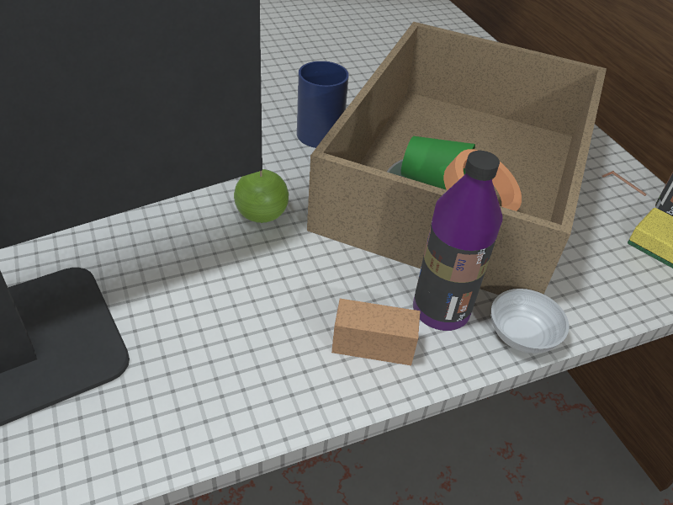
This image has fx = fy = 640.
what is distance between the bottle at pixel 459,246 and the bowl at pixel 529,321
16.9 cm
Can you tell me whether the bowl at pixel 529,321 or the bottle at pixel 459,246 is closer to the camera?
The bottle
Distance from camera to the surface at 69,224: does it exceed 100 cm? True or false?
False
